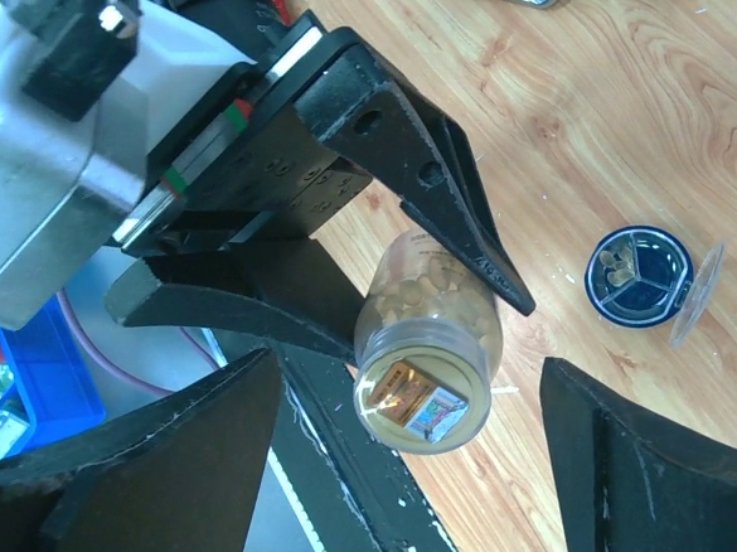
the container at (428, 324) z distance from camera:
16cm
